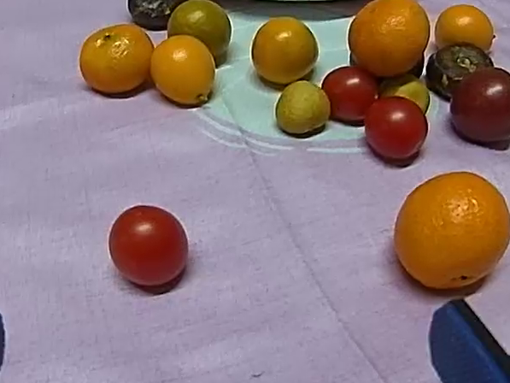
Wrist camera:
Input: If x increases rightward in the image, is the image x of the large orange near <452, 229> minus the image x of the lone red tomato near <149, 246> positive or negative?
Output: Positive
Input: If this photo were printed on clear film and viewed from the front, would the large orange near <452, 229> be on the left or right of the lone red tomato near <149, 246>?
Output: Right
